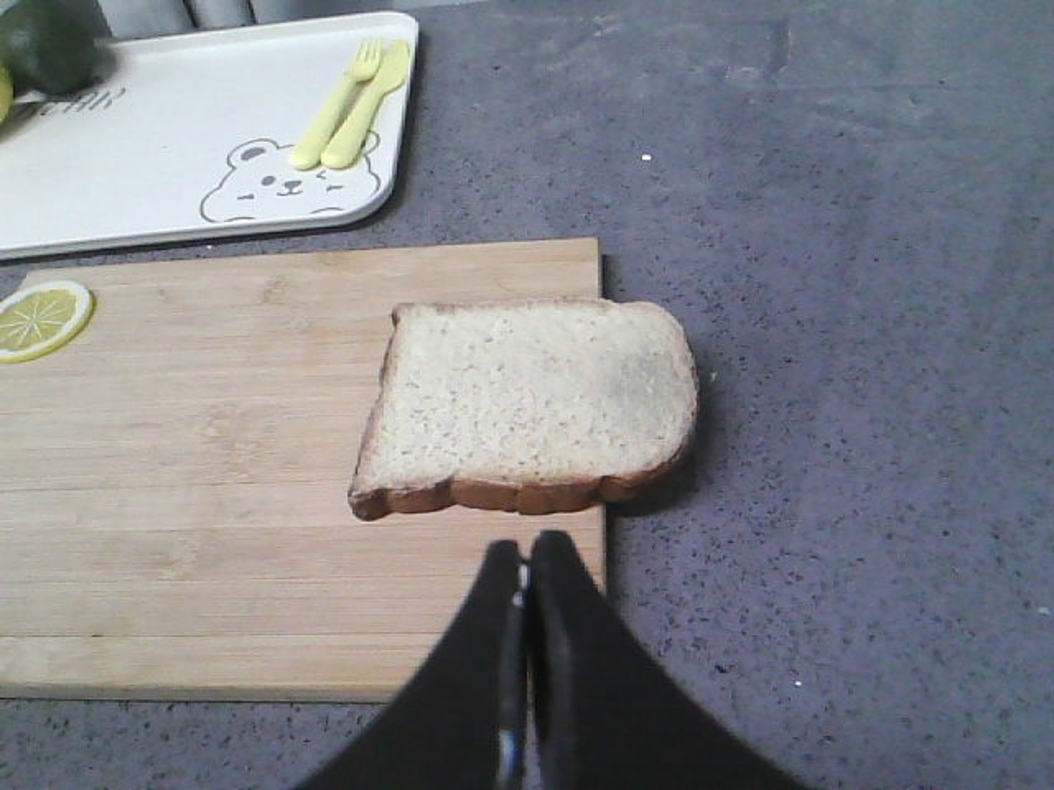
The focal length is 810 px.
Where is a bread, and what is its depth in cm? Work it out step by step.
Position in the image: (532, 407)
Edges: (373, 412), (696, 402)
Size in the image = √((696 - 373)² + (412 - 402)²) = 323 px
Actual size ≈ 13.5 cm
Depth = focal length × actual size / size in the image = 810 × 13.5 / 323 = 33.9 cm
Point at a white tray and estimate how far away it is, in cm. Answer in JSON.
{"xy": [170, 152], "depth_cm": 56.3}
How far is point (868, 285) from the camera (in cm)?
40.6
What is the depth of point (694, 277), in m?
0.43
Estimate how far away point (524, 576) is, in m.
0.10
